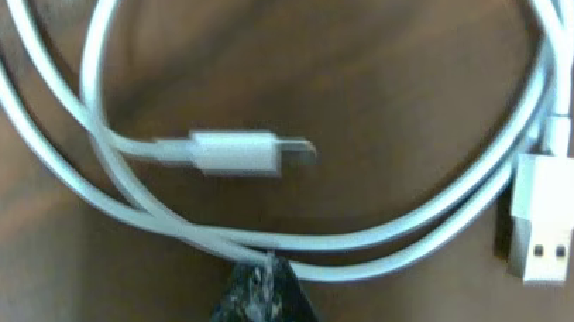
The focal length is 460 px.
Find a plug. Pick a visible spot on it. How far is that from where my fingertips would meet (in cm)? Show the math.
Where the fingertips would meet: at (248, 314), depth ≈ 9.5 cm
Plug: at (550, 181), depth ≈ 9.6 cm
Ahead = object depth - fingertip depth = 9.6 - 9.5 = 0.1 cm
Right of the fingertips ≈ 6.4 cm
Down from the fingertips ≈ -2.7 cm
Straight-line distance = √(ahead² + right² + down²) = √(0.1² + 6.4² + (-2.7)²) = 6.9 cm
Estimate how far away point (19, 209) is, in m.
0.099
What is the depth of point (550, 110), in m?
0.099
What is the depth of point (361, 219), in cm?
9.9
